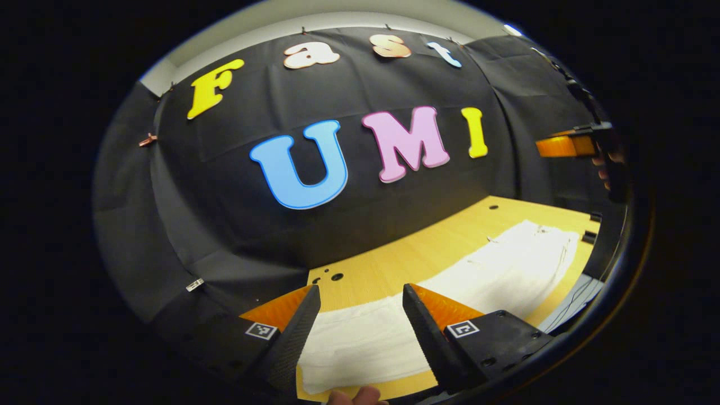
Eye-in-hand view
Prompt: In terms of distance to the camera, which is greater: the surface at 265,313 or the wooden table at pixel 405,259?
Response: the wooden table at pixel 405,259

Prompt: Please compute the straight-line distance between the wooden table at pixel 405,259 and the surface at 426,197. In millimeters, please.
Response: 301mm

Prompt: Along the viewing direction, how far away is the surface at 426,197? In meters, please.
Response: 0.725m

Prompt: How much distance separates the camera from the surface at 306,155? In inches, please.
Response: 22.5in

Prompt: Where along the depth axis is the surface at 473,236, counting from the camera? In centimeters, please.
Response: 59.9cm

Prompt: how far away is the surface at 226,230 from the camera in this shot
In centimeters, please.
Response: 58.1cm

